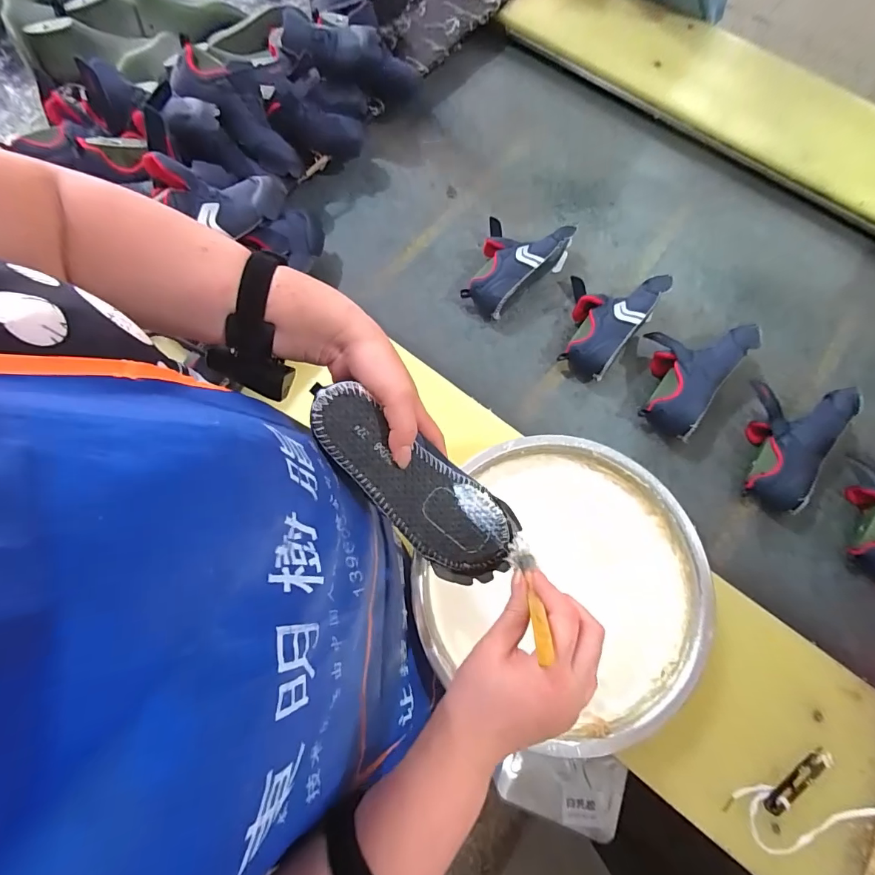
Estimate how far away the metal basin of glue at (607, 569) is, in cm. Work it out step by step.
Opposite edges: (562, 435), (562, 757)
Actual size ≈ 40.5 cm
Size in the image = 757 - 435 = 322 px
Focal length ≈ 420 px
Depth = focal length × actual size / size in the image = 420 × 40.5 / 322 = 52.8 cm
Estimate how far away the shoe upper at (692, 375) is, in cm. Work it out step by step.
Opposite edges: (642, 336), (760, 336)
Actual size ≈ 19.1 cm
Size in the image = 760 - 642 = 118 px
Depth = focal length × actual size / size in the image = 420 × 19.1 / 118 = 68.0 cm
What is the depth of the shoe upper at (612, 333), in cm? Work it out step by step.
Opposite edges: (668, 275), (582, 381)
Actual size ≈ 23.0 cm
Size in the image = √((668 - 582)² + (381 - 275)²) = 136 px
Depth = focal length × actual size / size in the image = 420 × 23.0 / 136 = 71.0 cm
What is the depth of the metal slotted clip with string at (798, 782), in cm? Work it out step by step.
Opposite edges: (827, 751), (768, 812)
Actual size ≈ 10.3 cm
Size in the image = √((827 - 768)² + (812 - 751)²) = 85 px
Depth = focal length × actual size / size in the image = 420 × 10.3 / 85 = 50.9 cm
